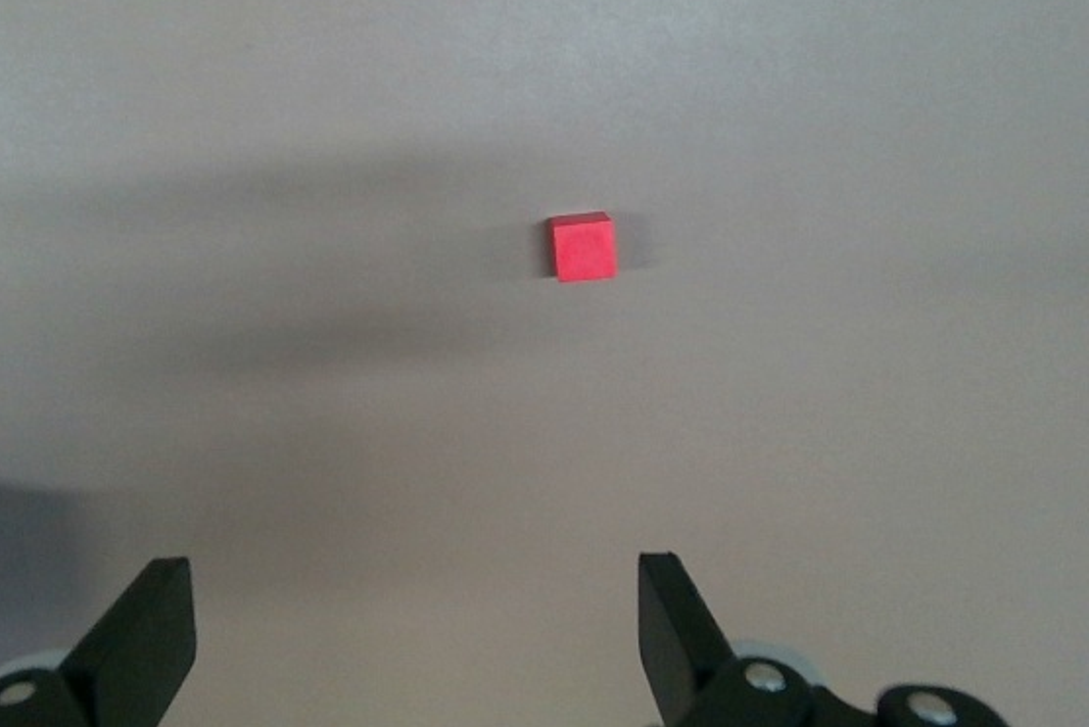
Measured from the camera, the red cube located at (x=586, y=257) is 46.4 centimetres away.
A gripper closing on the red cube located at (x=586, y=257) needs an opening of about 3.7 centimetres.
